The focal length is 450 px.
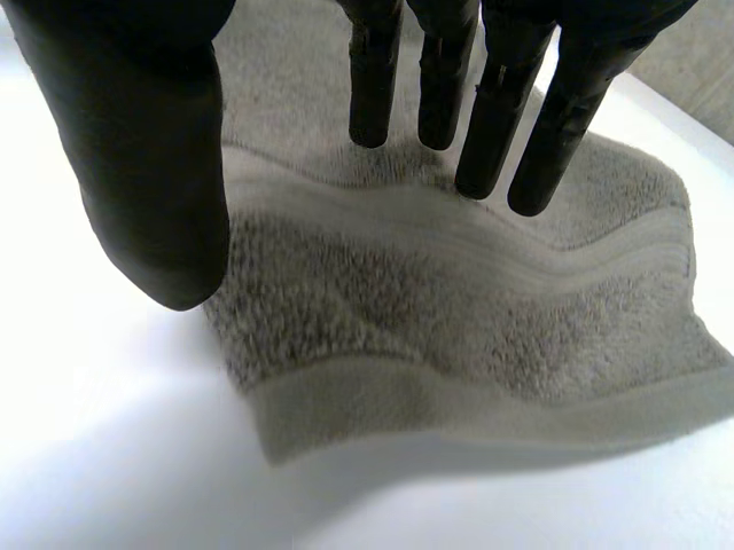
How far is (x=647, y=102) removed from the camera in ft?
1.95

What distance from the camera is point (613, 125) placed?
1.624 feet

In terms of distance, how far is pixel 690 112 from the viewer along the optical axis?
62.5 centimetres

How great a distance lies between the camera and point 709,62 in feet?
1.97
